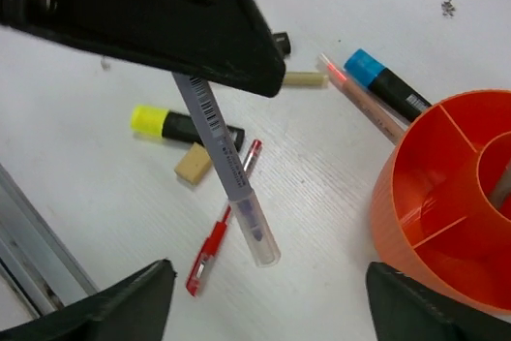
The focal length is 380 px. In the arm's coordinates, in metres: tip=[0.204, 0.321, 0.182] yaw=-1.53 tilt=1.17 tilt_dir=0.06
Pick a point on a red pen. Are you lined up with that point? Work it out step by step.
Red pen: at (207, 254)
Going straight down, the gripper lands at: (281, 306)
Error right in the image ≈ -0.061 m
Error up in the image ≈ 0.042 m
Image right, in the arm's axes = (cos(yaw), sin(yaw)) = (cos(-1.53), sin(-1.53)) = (0.041, -0.999)
Image up, in the arm's axes = (-sin(yaw), cos(yaw)) = (0.999, 0.041)
Move = error right × image right + error up × image up = -0.061 × (0.041, -0.999) + 0.042 × (0.999, 0.041) = (0.039, 0.063) m
Goal = tip + move = (0.204, 0.321) + (0.039, 0.063) = (0.243, 0.384) m
Length of the move = √(0.039² + 0.063²) = 0.074 m
Lined up (within 0.02 m)? 0.074 ≥ 0.02, so no
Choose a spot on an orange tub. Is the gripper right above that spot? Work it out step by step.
Orange tub: at (508, 261)
Going straight down, the gripper lands at: (281, 306)
Error right in the image ≈ 0.163 m
Error up in the image ≈ 0.026 m
Image right, in the arm's axes = (cos(yaw), sin(yaw)) = (cos(-1.53), sin(-1.53)) = (0.041, -0.999)
Image up, in the arm's axes = (-sin(yaw), cos(yaw)) = (0.999, 0.041)
Move = error right × image right + error up × image up = 0.163 × (0.041, -0.999) + 0.026 × (0.999, 0.041) = (0.033, -0.162) m
Goal = tip + move = (0.204, 0.321) + (0.033, -0.162) = (0.237, 0.159) m
Length of the move = √(0.033² + (-0.162)²) = 0.165 m
Lined up (within 0.02 m)? 0.165 ≥ 0.02, so no
